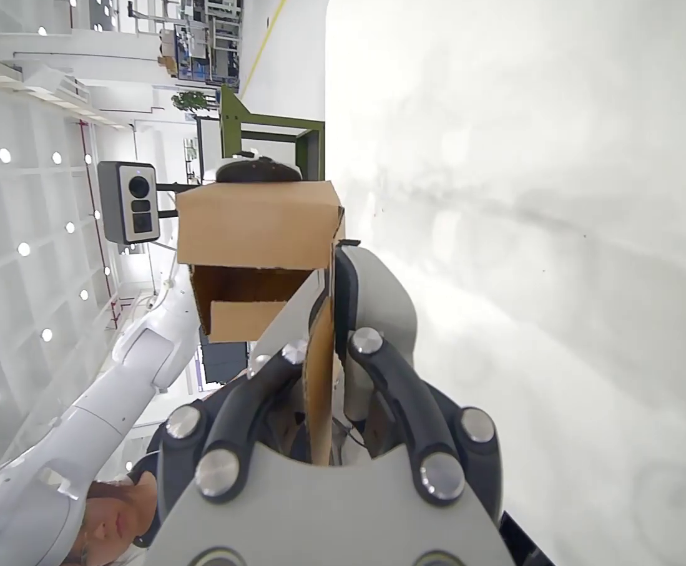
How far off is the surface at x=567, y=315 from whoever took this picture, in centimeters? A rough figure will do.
21
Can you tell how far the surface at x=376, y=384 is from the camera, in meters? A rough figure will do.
0.08
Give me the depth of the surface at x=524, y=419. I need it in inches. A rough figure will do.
10
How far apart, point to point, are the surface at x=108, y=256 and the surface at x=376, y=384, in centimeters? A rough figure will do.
775
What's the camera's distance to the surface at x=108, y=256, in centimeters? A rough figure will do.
601
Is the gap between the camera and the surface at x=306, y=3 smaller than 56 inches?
No.
